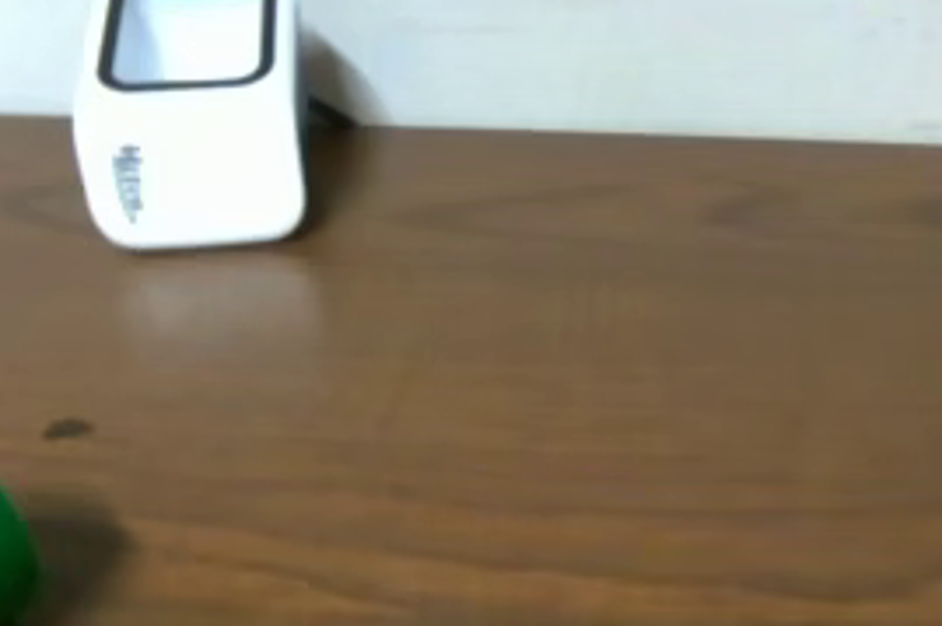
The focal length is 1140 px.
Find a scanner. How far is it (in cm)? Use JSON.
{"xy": [190, 106], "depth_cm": 43.7}
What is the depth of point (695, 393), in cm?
39.4
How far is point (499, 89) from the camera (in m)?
0.564
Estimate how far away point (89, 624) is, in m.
0.306
